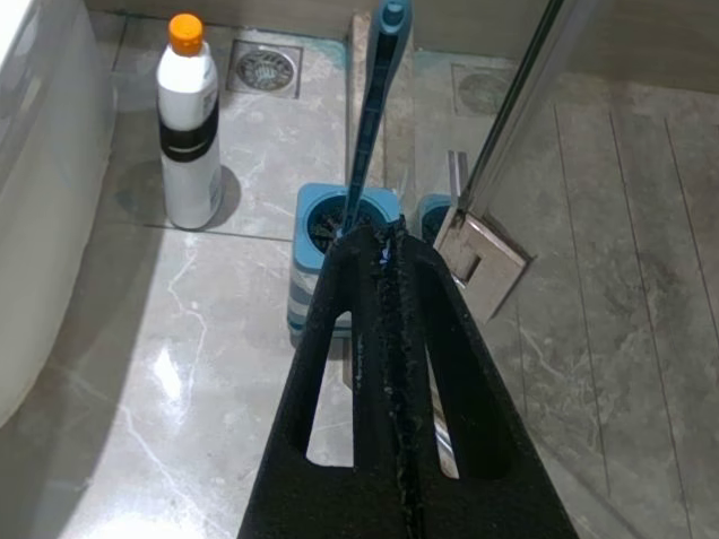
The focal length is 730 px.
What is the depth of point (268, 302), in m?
0.841
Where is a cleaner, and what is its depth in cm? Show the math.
Location: (188, 122)
Edge pixels: (158, 121), (218, 120)
Size in pixels = √((218 − 158)² + (121 − 120)²) = 60 px
Actual size ≈ 6.2 cm
Distance = focal length × actual size / size in pixels = 730 × 6.2 / 60 = 75.4 cm
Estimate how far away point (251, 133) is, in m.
0.952
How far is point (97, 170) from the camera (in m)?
0.870
